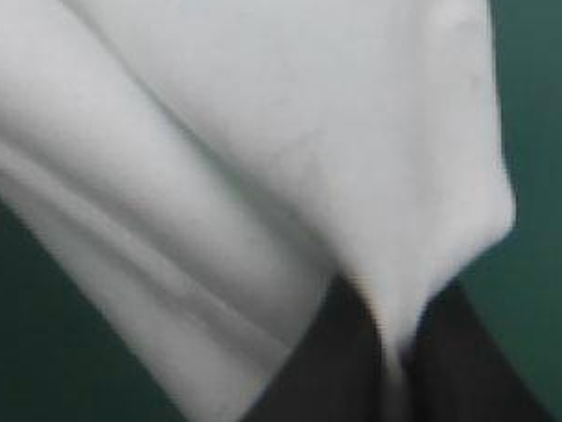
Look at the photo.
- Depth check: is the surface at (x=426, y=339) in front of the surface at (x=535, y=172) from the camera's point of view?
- Yep
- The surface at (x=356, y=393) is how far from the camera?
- Its depth is about 3.6 inches.
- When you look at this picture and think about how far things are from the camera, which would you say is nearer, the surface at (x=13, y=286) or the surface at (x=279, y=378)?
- The surface at (x=279, y=378) is nearer.
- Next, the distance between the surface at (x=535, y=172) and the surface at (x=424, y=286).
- approx 5.9 inches
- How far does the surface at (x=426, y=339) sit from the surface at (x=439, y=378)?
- 0.3 inches or so.
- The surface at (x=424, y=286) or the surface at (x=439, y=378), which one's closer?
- Pretty sure it's the surface at (x=439, y=378).
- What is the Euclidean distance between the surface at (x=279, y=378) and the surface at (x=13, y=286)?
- Just about 7.9 inches.
